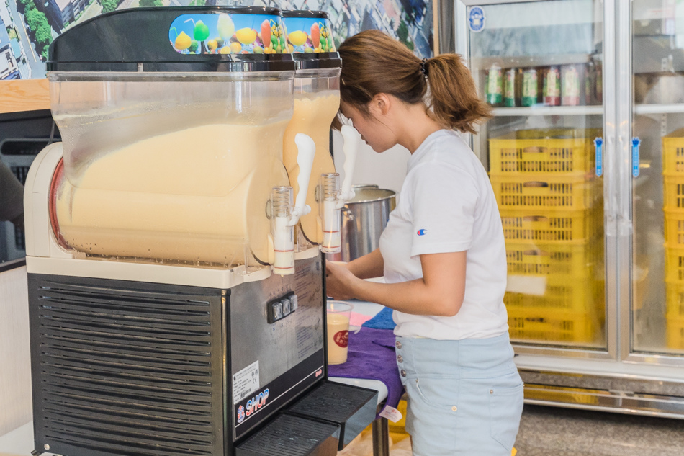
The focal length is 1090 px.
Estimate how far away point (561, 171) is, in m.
3.914
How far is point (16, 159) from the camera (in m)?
2.181
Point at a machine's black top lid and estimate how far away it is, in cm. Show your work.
Position in the image: (175, 41)
Endpoints: (50, 47), (285, 39)
Span in the image = √((285 - 50)² + (47 - 39)²) = 235 px
True span ≈ 41.6 cm
Distance from the camera = focal length · true span / span in the image = 1090 · 41.6 / 235 = 193.0 cm
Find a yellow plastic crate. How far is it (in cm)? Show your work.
Position in the image: (543, 151)
Endpoints: (490, 154), (592, 148)
Span in the image = √((592 - 490)² + (154 - 148)²) = 102 px
True span ≈ 36.8 cm
Distance from the camera = focal length · true span / span in the image = 1090 · 36.8 / 102 = 393.3 cm
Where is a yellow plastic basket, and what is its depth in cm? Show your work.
Position in the image: (546, 192)
Endpoints: (494, 191), (602, 192)
Span in the image = √((602 - 494)² + (192 - 191)²) = 108 px
True span ≈ 38.8 cm
Distance from the camera = focal length · true span / span in the image = 1090 · 38.8 / 108 = 391.6 cm
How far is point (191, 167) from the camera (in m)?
1.967
